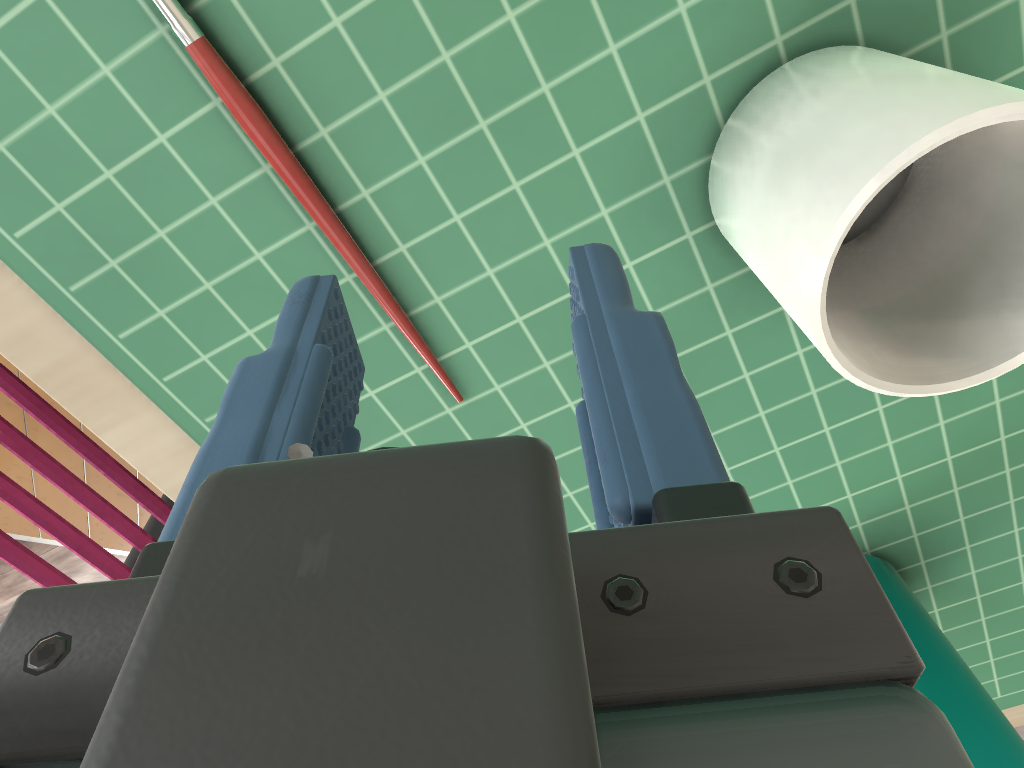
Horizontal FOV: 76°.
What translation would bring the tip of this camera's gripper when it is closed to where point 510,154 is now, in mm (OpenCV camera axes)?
(12, -66, 83)

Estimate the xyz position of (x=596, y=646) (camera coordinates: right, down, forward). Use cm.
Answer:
(0.8, 2.5, 6.4)

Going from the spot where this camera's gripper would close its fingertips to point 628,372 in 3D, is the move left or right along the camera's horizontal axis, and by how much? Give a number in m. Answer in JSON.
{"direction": "right", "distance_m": 0.032}

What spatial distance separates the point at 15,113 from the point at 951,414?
1.331 ft

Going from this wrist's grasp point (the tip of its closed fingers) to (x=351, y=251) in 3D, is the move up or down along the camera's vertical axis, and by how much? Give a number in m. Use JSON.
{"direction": "up", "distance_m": 0.033}

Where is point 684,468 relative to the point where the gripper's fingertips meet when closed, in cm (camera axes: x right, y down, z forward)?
(3.6, 2.9, -6.4)

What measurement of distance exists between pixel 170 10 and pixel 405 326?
0.130 meters

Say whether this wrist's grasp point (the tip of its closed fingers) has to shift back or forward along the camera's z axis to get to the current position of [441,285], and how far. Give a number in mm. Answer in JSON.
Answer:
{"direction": "forward", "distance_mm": 111}

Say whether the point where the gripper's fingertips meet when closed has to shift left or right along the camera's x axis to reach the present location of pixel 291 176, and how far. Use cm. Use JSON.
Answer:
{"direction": "left", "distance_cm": 6.6}

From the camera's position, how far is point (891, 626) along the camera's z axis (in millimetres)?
63

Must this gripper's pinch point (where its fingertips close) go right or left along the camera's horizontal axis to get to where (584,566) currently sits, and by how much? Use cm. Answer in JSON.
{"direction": "right", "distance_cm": 2.0}

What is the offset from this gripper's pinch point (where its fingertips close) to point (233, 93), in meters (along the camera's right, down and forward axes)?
(-0.079, -0.078, 0.060)

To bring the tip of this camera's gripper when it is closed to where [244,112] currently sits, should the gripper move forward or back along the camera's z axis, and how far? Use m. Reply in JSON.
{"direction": "forward", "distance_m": 0.063}

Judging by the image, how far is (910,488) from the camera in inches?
13.50

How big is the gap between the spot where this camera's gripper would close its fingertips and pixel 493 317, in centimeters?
12.0

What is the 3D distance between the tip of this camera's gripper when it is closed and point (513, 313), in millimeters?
120

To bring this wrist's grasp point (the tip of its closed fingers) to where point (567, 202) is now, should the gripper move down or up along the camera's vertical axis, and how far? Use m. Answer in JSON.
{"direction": "up", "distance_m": 0.052}

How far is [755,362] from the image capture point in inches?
11.61

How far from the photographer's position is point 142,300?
0.871 feet
